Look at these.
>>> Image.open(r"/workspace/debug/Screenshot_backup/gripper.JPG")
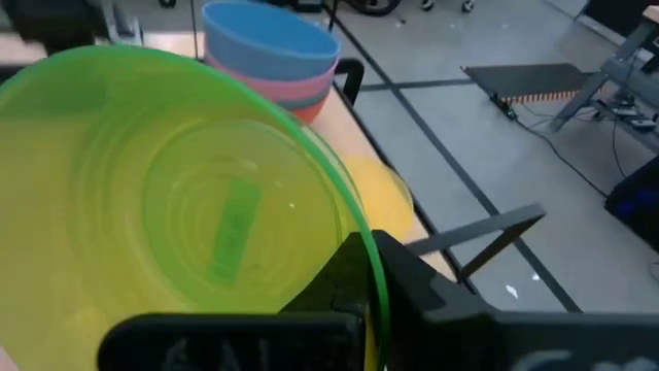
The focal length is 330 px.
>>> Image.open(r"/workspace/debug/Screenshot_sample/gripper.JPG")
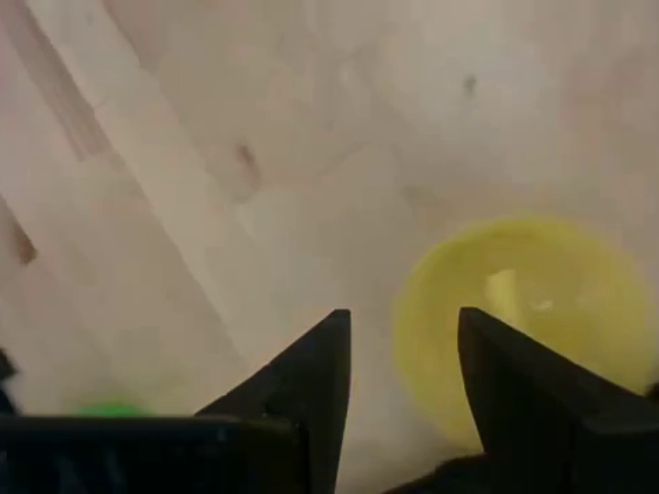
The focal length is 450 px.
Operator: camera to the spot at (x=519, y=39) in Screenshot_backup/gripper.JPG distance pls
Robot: 325 centimetres
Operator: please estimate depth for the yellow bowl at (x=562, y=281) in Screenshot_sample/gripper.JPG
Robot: 23 centimetres
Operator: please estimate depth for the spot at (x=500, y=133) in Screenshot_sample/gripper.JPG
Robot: 23 centimetres
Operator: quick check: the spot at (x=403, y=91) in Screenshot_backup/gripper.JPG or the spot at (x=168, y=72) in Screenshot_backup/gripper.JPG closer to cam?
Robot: The spot at (x=168, y=72) in Screenshot_backup/gripper.JPG
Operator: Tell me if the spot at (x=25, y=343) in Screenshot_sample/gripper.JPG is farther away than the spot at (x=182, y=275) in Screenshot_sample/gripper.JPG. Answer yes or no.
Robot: Yes
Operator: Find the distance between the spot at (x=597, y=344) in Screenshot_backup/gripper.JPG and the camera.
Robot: 4 centimetres
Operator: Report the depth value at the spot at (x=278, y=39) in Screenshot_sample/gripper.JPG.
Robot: 25 centimetres
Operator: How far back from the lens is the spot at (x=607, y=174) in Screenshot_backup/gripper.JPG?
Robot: 212 centimetres
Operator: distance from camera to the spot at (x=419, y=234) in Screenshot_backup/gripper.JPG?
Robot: 38 centimetres
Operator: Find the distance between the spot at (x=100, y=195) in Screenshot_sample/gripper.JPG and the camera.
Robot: 29 centimetres
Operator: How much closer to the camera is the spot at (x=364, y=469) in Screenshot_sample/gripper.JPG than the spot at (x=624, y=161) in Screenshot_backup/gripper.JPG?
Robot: 194 centimetres
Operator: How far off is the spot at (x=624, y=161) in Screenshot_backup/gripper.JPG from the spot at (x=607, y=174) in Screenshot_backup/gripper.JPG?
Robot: 23 centimetres
